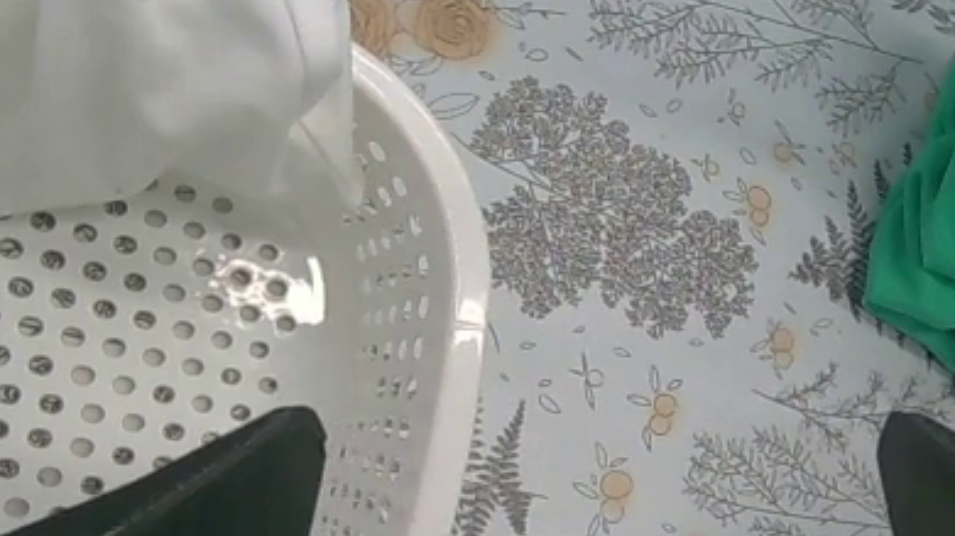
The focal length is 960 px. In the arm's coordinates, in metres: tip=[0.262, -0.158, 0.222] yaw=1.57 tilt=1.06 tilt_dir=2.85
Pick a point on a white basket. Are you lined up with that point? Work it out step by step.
White basket: pixel (35, 358)
Spot straight below the gripper: (384, 431)
Offset right in the image: about -0.094 m
Offset up in the image: about 0.021 m
Image right, in the arm's axes = (cos(yaw), sin(yaw)) = (cos(1.57), sin(1.57)) = (0.001, 1.000)
Image up, in the arm's axes = (-sin(yaw), cos(yaw)) = (-1.000, 0.001)
Move = offset right * image right + offset up * image up = -0.094 * (0.001, 1.000) + 0.021 * (-1.000, 0.001) = (-0.021, -0.094) m
Goal = tip + move = (0.262, -0.158) + (-0.021, -0.094) = (0.241, -0.252) m
Length of the move = sqrt((-0.021)^2 + (-0.094)^2) = 0.096 m
Lined up (within 0.02 m)? 0.096 >= 0.02, so no
